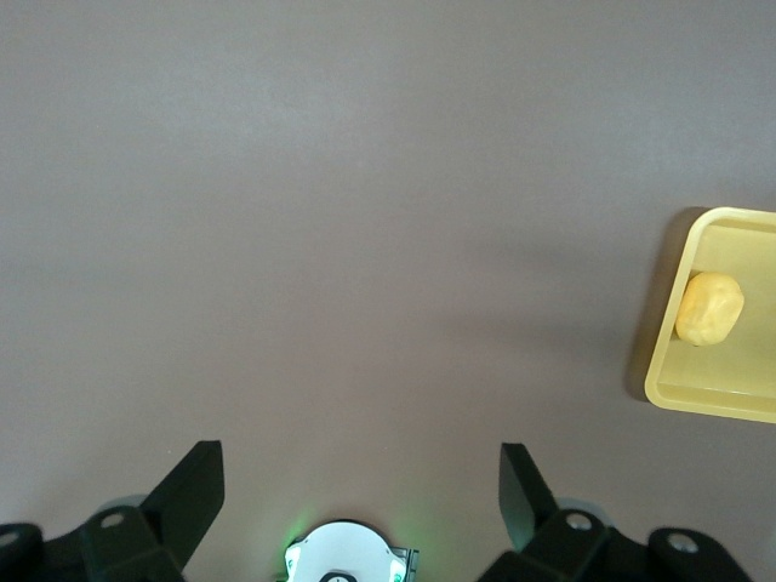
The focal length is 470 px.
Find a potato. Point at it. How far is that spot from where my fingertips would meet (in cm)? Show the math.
Where the fingertips would meet: pixel (362, 473), depth ≈ 16.4 cm
Potato: pixel (709, 307), depth ≈ 54.2 cm
Forward = object depth - fingertip depth = 54.2 - 16.4 = 37.8 cm
Right of the fingertips ≈ 38.0 cm
Down from the fingertips ≈ -4.9 cm
Straight-line distance = √(forward² + right² + down²) = √(37.8² + 38.0² + (-4.9)²) = 53.8 cm
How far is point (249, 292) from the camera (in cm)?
62.4
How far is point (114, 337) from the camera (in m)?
0.656
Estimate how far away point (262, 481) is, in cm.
69.8
